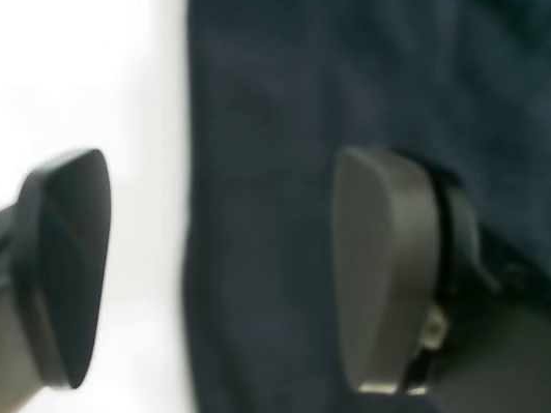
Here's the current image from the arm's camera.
**Point (399, 172) or the t-shirt near (548, 48): which one is farther away from the camera? Answer in a sentence.**
The t-shirt near (548, 48), it's more distant.

**Distance between the t-shirt near (548, 48) and point (448, 17) please
(Unit: centimeters) Tell me briefly.**
Straight line: 2.9 centimeters.

**In this picture, how far from the camera is point (448, 17), in centimeters? Tell me briefly.**
Depth: 14.5 centimeters.

**What's the z-distance of point (53, 33) from the camera, in centimeters? Answer in a sentence.**
It's 13.7 centimeters away.

**If I'm looking through this camera, how far away is point (471, 126), in centimeters? Tell me briefly.**
Around 15.2 centimeters.

